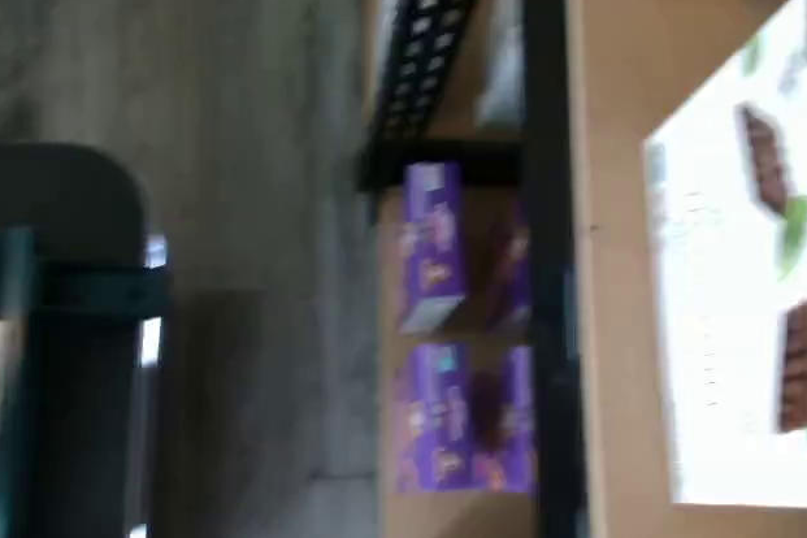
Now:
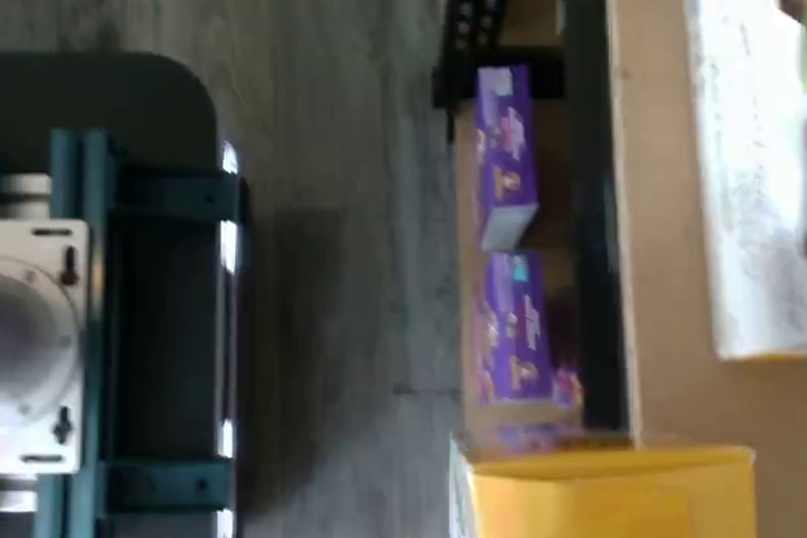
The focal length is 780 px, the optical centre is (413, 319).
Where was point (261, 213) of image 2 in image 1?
[176, 292]
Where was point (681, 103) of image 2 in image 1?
[643, 259]
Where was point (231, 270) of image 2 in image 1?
[151, 368]
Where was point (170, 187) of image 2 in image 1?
[91, 278]
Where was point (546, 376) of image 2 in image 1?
[473, 470]
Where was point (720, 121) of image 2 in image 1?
[686, 285]
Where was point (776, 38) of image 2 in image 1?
[750, 225]
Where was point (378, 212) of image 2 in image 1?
[298, 293]
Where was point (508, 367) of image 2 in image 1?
[432, 458]
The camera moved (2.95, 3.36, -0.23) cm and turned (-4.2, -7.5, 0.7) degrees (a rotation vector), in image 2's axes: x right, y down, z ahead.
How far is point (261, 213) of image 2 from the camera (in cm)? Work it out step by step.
Match in image 1: (176, 292)
Lens distortion: small
Corrected for the turn = (176, 292) rotated by (4.2, 7.5, -0.7) degrees = (282, 238)
Shift in y = 238 − 213 = 25 px
Pixels from centre = 238 − 319 = -81 px
Depth = (focal length × move down − pixels from centre × move ahead) ÷ shift = (780 × 3.36 − (-81) × (-0.23)) ÷ 25 = (2620.8 − 18.63) ÷ 25 = 2602.17 ÷ 25 = 104.1 cm
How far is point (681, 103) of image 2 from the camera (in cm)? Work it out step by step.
Match in image 1: (643, 259)
Lens distortion: small
Corrected for the turn = (643, 259) rotated by (4.2, 7.5, -0.7) degrees = (761, 193)
Shift in y = 193 − 103 = 90 px
Pixels from centre = 193 − 319 = -126 px
Depth = (focal length × move down − pixels from centre × move ahead) ÷ shift = (780 × 3.36 − (-126) × (-0.23)) ÷ 90 = (2620.8 − 28.98) ÷ 90 = 2591.82 ÷ 90 = 28.8 cm
